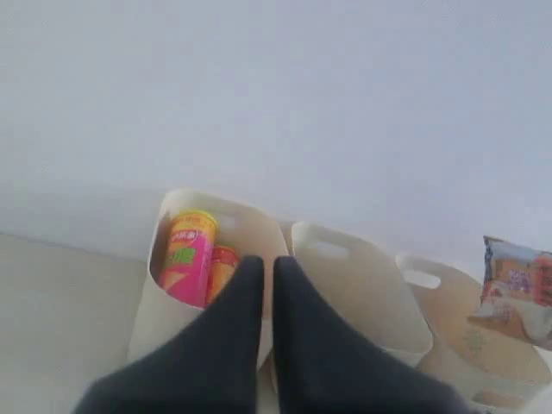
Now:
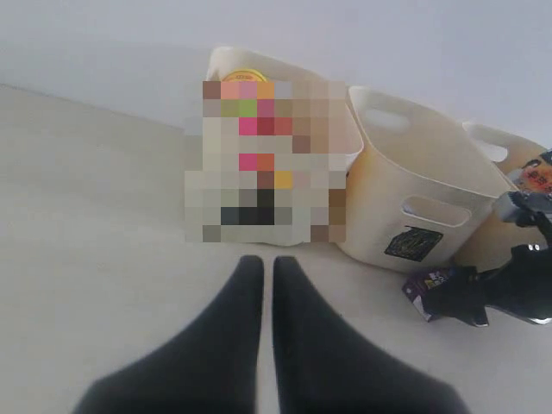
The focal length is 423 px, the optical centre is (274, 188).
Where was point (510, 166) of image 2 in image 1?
[442, 292]
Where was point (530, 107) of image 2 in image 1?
[456, 240]
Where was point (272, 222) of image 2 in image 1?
hidden
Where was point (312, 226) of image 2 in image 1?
hidden
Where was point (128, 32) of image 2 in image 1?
[84, 176]
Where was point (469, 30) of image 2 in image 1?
[395, 179]
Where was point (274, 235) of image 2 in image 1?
hidden
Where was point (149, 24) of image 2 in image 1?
[105, 170]
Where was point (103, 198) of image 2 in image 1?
[42, 354]
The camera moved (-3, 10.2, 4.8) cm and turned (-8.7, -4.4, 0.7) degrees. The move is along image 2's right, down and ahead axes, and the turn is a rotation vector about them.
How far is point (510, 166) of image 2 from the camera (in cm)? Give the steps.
Same point in image 1: (442, 292)
Lens distortion: small
Without the rotation = (442, 292) rotated by (8.7, 4.4, -0.7) degrees = (477, 226)
Shift in y = 226 − 166 = 60 px
Pixels from centre = 226 − 188 = 38 px
Depth = (focal length × move down − pixels from centre × move ahead) / shift = (423 × 10.2 − 38 × 4.8) / 60 = (4314.6 − 182.4) / 60 = 4132.2 / 60 = 68.9 cm
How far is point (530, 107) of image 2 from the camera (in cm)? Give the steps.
Same point in image 1: (456, 240)
Lens distortion: small
Without the rotation = (456, 240) rotated by (8.7, 4.4, -0.7) degrees = (495, 174)
Shift in y = 174 − 107 = 67 px
Pixels from centre = 174 − 188 = -14 px
Depth = (focal length × move down − pixels from centre × move ahead) / shift = (423 × 10.2 − (-14) × 4.8) / 67 = (4314.6 − (-67.2)) / 67 = 4381.8 / 67 = 65.4 cm
